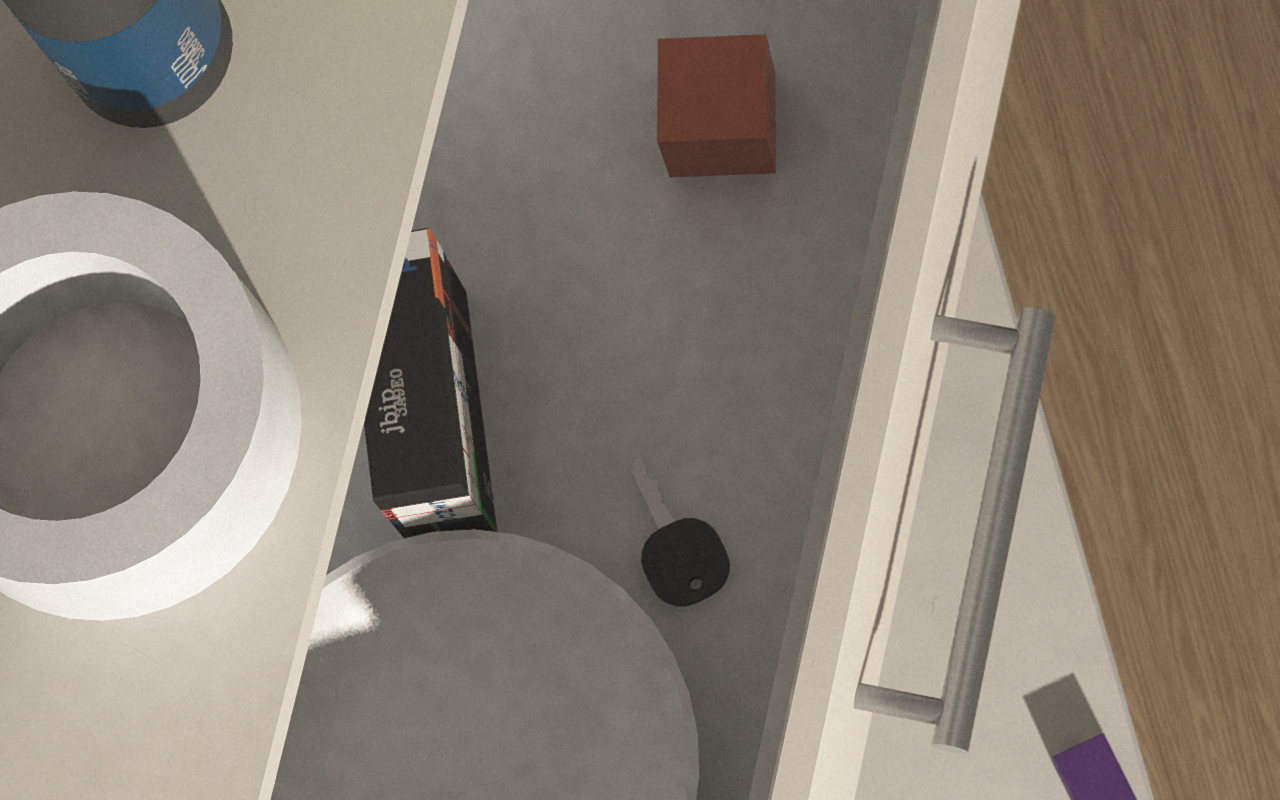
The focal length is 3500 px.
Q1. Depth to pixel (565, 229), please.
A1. 45.0 inches.

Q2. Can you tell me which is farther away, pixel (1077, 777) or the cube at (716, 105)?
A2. Pixel (1077, 777).

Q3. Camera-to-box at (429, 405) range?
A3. 41.7 inches.

